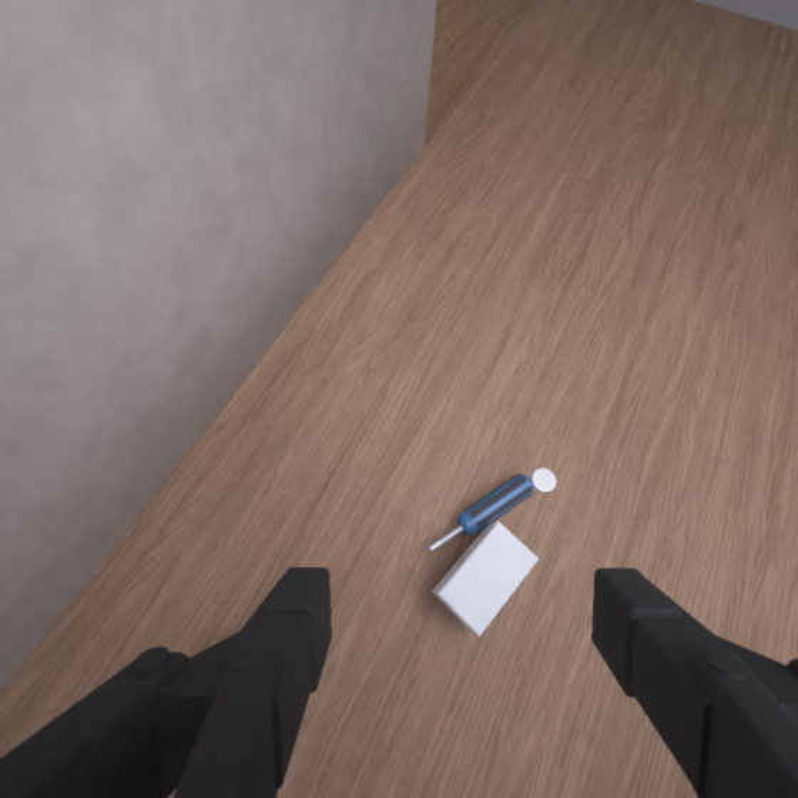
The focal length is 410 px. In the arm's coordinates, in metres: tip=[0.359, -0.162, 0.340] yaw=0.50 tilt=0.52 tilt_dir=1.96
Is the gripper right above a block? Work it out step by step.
Block: at (485, 577)
Spot straight below the gripper: (406, 582)
Error right in the image: about 0.055 m
Error up in the image: about 0.004 m
Image right, in the arm's axes = (cos(yaw), sin(yaw)) = (cos(0.50), sin(0.50)) = (0.878, 0.479)
Image up, in the arm's axes = (-sin(yaw), cos(yaw)) = (-0.479, 0.878)
Move = error right * image right + error up * image up = 0.055 * (0.878, 0.479) + 0.004 * (-0.479, 0.878) = (0.046, 0.030) m
New position = tip + move = (0.359, -0.162) + (0.046, 0.030) = (0.405, -0.132) m
Length of the move = sqrt(0.046^2 + 0.030^2) = 0.055 m
Lined up (within 0.02 m)? 0.055 >= 0.02, so no
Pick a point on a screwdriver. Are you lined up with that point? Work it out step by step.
Screwdriver: at (489, 508)
Spot straight below the gripper: (406, 582)
Error right in the image: about 0.067 m
Error up in the image: about 0.057 m
Image right, in the arm's axes = (cos(yaw), sin(yaw)) = (cos(0.50), sin(0.50)) = (0.878, 0.479)
Image up, in the arm's axes = (-sin(yaw), cos(yaw)) = (-0.479, 0.878)
Move = error right * image right + error up * image up = 0.067 * (0.878, 0.479) + 0.057 * (-0.479, 0.878) = (0.032, 0.082) m
New position = tip + move = (0.359, -0.162) + (0.032, 0.082) = (0.391, -0.080) m
Length of the move = sqrt(0.032^2 + 0.082^2) = 0.088 m
Lined up (within 0.02 m)? 0.088 >= 0.02, so no
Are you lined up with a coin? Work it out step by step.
Coin: at (543, 480)
Spot straight below the gripper: (406, 582)
Error right in the image: about 0.123 m
Error up in the image: about 0.083 m
Image right, in the arm's axes = (cos(yaw), sin(yaw)) = (cos(0.50), sin(0.50)) = (0.878, 0.479)
Image up, in the arm's axes = (-sin(yaw), cos(yaw)) = (-0.479, 0.878)
Move = error right * image right + error up * image up = 0.123 * (0.878, 0.479) + 0.083 * (-0.479, 0.878) = (0.068, 0.132) m
New position = tip + move = (0.359, -0.162) + (0.068, 0.132) = (0.427, -0.030) m
Length of the move = sqrt(0.068^2 + 0.132^2) = 0.148 m
Lined up (within 0.02 m)? 0.148 >= 0.02, so no
